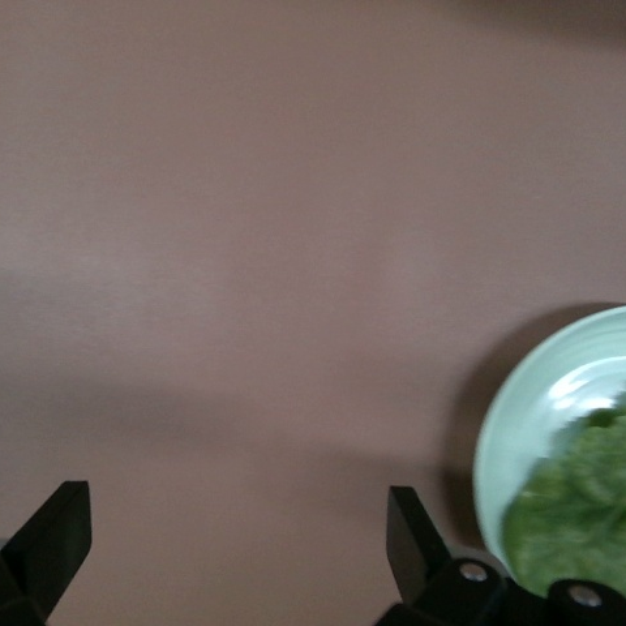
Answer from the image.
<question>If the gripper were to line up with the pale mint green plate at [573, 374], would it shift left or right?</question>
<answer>Right</answer>
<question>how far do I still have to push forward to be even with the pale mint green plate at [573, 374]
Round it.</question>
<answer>Approximately 14 cm</answer>
